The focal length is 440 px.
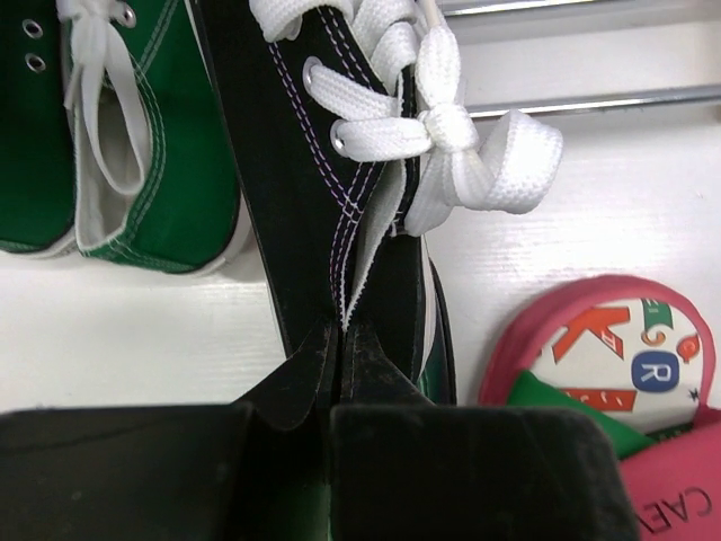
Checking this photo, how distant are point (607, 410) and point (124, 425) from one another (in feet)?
0.786

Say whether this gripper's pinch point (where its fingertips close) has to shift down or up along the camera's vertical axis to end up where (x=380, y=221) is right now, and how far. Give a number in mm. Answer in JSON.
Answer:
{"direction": "up", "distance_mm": 32}

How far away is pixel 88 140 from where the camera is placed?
183 mm

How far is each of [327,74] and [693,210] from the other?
239 mm

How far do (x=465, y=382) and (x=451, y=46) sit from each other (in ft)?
0.649

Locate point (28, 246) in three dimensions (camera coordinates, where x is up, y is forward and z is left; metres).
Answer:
(0.015, 0.214, 0.164)

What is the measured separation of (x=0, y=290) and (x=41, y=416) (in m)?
0.333

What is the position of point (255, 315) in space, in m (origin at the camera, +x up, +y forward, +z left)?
(-0.023, 0.271, 0.067)

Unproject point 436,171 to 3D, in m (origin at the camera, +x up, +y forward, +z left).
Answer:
(0.026, 0.108, -0.018)

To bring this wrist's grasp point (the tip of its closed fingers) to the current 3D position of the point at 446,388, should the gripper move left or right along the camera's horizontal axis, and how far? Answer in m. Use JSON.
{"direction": "right", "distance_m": 0.051}

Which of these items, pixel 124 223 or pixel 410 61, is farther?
pixel 124 223

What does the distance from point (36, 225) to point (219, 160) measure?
94 millimetres

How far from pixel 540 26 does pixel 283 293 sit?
23.4 centimetres

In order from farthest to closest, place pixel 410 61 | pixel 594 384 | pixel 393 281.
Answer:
pixel 594 384
pixel 393 281
pixel 410 61

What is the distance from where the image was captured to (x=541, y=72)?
26.0cm

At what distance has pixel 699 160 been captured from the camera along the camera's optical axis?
0.250 m

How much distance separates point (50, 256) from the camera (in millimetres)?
230

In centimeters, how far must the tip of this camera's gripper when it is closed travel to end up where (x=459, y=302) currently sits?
12.6

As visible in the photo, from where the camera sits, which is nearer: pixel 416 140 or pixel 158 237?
pixel 416 140

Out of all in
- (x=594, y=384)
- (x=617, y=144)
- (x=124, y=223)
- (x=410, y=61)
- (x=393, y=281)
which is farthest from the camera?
(x=617, y=144)

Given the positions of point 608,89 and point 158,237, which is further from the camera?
point 608,89

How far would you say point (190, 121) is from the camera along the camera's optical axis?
0.199 metres

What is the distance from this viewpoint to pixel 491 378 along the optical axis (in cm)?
24.1

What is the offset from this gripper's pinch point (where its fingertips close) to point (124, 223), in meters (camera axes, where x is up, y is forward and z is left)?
(0.037, 0.021, 0.087)

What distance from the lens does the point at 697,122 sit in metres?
0.251

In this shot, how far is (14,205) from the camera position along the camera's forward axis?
19.5cm

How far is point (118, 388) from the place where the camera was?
278 millimetres
